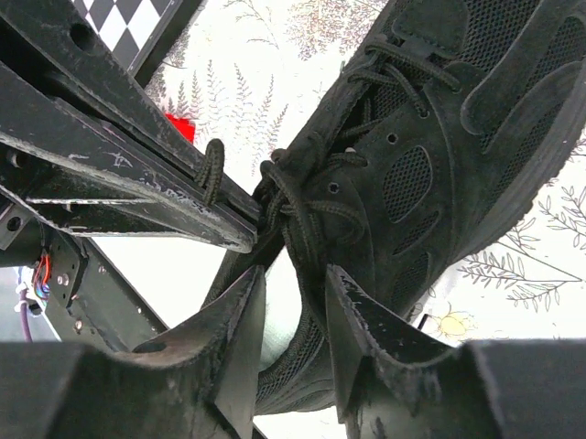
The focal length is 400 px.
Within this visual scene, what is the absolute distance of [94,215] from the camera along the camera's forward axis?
0.157 metres

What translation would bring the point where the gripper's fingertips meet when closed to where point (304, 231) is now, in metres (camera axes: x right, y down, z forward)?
(0.004, -0.015, 0.001)

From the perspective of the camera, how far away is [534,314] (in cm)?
19.3

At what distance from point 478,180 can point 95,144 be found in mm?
140

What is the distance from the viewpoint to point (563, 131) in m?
0.167

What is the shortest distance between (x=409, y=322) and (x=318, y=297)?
9.3 cm

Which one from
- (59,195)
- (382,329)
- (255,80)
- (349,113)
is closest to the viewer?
(382,329)

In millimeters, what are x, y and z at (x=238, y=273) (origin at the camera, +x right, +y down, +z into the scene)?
(-25, 25, 185)

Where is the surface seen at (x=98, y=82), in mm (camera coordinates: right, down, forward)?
(-58, -40, 117)

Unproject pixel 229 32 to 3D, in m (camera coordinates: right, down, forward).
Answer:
(-0.051, -0.151, 0.321)

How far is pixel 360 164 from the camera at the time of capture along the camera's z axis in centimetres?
15.3

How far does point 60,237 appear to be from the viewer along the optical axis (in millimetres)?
454

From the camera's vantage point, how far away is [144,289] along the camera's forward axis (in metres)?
0.376

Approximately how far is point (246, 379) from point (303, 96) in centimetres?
22.0

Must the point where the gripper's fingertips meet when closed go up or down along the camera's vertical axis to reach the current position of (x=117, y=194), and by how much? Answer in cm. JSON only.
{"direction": "up", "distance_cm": 2.9}

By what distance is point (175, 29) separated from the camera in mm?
348

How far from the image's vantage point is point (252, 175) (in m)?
0.302

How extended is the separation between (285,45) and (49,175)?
20.1 cm

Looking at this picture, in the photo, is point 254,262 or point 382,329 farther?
point 254,262

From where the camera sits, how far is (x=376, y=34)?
177 mm

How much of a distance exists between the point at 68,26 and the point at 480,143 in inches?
5.76

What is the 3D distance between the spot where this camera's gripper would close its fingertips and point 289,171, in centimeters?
4.0

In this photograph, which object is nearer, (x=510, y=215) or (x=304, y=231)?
(x=304, y=231)

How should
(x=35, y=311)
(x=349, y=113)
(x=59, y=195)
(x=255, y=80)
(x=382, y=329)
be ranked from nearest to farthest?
1. (x=382, y=329)
2. (x=59, y=195)
3. (x=349, y=113)
4. (x=255, y=80)
5. (x=35, y=311)

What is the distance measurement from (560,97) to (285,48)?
0.188m

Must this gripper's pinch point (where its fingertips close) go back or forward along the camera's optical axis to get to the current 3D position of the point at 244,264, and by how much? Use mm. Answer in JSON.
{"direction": "forward", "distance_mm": 27}
